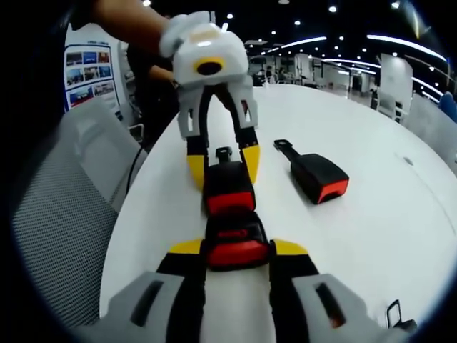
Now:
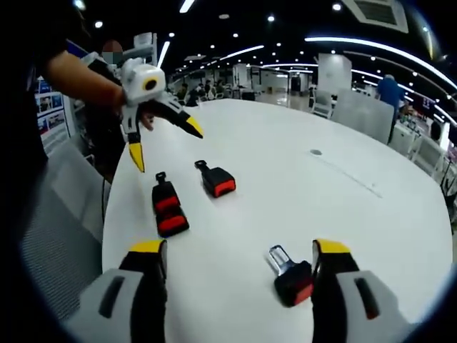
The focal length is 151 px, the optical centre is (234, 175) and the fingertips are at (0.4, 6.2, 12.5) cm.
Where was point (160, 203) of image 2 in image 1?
[218, 198]
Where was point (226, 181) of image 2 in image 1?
[339, 180]
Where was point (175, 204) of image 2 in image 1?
[248, 207]
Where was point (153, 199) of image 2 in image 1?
[206, 187]
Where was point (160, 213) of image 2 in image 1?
[216, 216]
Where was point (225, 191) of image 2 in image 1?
[331, 196]
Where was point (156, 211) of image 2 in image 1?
[209, 210]
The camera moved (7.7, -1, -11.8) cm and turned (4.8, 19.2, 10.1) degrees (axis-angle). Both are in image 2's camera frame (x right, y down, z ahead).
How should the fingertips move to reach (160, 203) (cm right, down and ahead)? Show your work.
In image 1: (218, 198)
Lens distortion: too large to triangulate
Estimated depth ≈ 23.9 cm
Right of the camera ≈ -13.0 cm
Down from the camera ≈ 4.9 cm
From the fingertips = (right, down, depth) - fingertips = (-13.0, 4.9, 23.9) - (0.4, 6.2, 12.5) = (-13.4, -1.3, 11.4) cm
If I closed now, would that point be between the fingertips? no
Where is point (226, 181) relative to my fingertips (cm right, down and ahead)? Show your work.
In image 1: (339, 180)
Lens distortion: too large to triangulate
Estimated depth ≈ 28.1 cm
Right of the camera = (x - centre x) · depth / focal length = (226 - 234) · 28.1 / 151 = -1.5 cm
Down from the camera = (y - centre y) · depth / focal length = (181 - 175) · 28.1 / 151 = 1.1 cm
From the fingertips = (right, down, depth) - fingertips = (-1.5, 1.1, 28.1) - (0.4, 6.2, 12.5) = (-1.9, -5.1, 15.6) cm
If I closed now, would that point be between the fingertips? no
